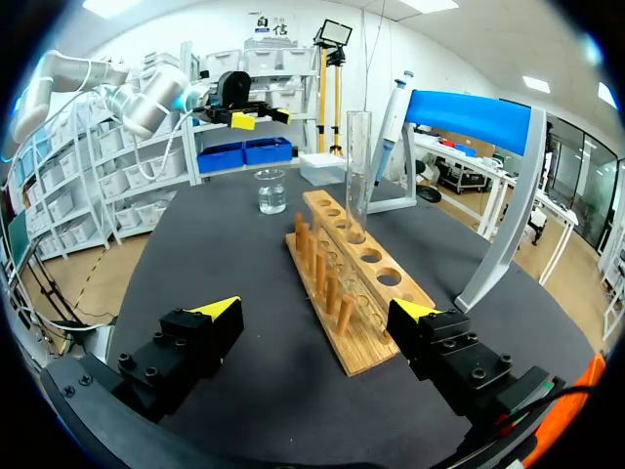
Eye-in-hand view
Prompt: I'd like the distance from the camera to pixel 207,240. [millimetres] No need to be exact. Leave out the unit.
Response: 354

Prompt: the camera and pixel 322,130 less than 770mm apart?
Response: Nope.

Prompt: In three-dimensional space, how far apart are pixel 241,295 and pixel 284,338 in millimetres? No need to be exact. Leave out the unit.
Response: 87

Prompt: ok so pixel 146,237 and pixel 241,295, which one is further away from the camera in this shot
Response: pixel 146,237

